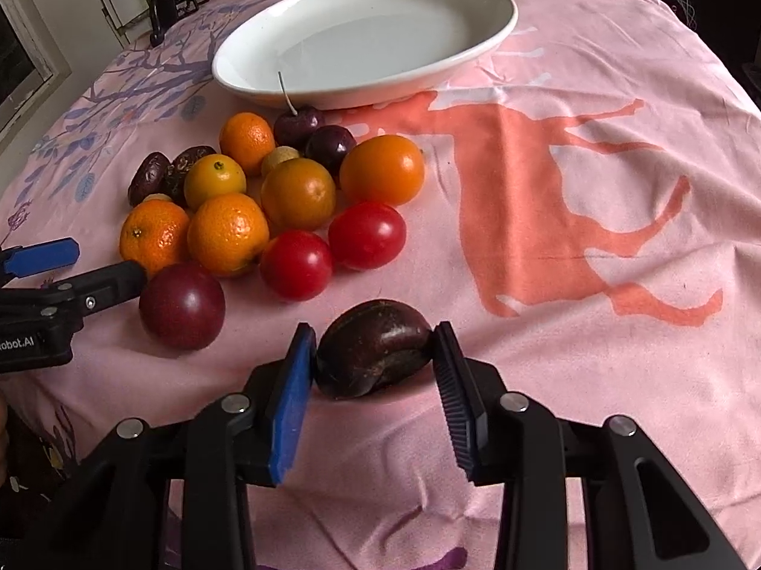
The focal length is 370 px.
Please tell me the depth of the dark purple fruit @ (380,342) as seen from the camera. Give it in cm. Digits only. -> 10.4
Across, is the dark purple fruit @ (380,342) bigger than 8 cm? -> no
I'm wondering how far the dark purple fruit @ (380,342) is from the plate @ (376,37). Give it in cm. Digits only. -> 27.3
